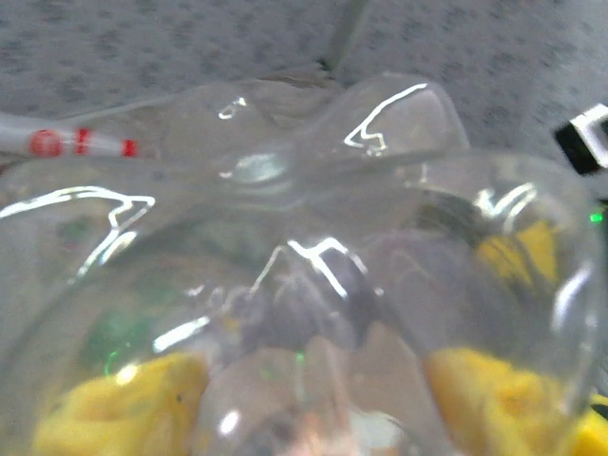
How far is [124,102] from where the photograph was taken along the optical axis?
2.021ft

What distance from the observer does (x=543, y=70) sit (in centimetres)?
57.9

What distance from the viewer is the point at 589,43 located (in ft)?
1.724

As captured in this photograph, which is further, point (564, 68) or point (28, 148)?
point (564, 68)

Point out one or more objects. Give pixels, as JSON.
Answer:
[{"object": "clear bottle", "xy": [313, 285]}]

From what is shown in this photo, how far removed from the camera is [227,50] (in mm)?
671

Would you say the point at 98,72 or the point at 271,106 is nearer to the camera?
the point at 98,72

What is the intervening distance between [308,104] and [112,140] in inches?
15.02

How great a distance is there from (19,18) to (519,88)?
2.340 feet

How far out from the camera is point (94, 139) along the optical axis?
51.0cm

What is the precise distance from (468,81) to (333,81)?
30.1 cm

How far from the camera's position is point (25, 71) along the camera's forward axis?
0.482 m

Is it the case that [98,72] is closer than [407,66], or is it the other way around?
[98,72]

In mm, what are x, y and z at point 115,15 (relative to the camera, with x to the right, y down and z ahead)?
(-260, -286, 495)

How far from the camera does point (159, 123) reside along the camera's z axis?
0.611m

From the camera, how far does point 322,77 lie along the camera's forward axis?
83.9 cm

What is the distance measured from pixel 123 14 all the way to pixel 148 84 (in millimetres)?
131

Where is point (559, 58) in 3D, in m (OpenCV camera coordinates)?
(0.380, -0.258, 0.558)
